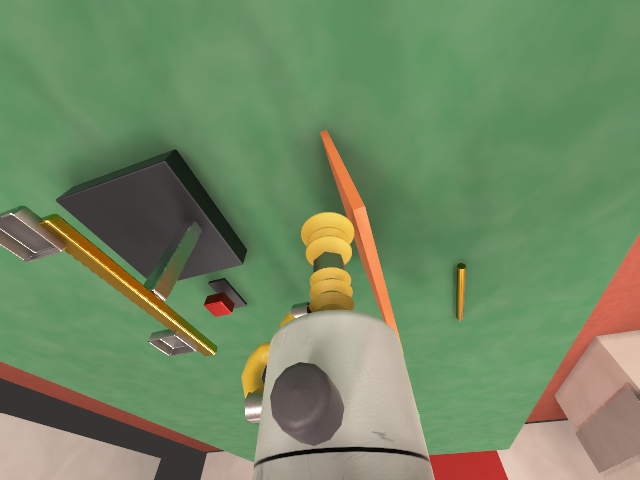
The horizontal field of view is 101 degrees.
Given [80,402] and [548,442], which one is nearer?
[80,402]

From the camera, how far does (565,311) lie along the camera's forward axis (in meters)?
0.405

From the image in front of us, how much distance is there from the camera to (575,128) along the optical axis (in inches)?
8.88

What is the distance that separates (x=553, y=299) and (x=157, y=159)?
0.524 metres

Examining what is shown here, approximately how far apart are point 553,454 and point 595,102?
16.402 ft

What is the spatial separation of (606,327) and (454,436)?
202.8 centimetres

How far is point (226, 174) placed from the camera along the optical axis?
251 mm

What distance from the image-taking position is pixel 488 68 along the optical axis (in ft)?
0.645

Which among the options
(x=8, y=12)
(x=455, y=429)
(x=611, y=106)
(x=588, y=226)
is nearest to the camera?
(x=8, y=12)

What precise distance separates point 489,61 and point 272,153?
179mm

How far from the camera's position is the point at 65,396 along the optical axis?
2.839m

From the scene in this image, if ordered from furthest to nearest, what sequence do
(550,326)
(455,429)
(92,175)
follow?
1. (455,429)
2. (550,326)
3. (92,175)

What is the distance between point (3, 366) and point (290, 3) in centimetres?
375.5

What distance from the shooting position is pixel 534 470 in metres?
3.298

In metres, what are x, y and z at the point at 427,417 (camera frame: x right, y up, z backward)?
(0.301, -0.497, -0.746)

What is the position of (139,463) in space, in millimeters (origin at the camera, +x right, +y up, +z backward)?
(-3067, -3798, -4529)

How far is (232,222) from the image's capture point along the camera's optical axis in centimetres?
28.9

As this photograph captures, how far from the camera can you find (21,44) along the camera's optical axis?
185 millimetres

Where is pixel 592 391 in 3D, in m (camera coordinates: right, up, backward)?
(2.323, -1.291, -2.272)

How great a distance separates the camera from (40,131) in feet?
0.735

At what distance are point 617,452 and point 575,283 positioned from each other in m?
3.119

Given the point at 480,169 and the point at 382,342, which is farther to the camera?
the point at 480,169

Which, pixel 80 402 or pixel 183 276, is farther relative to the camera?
pixel 80 402
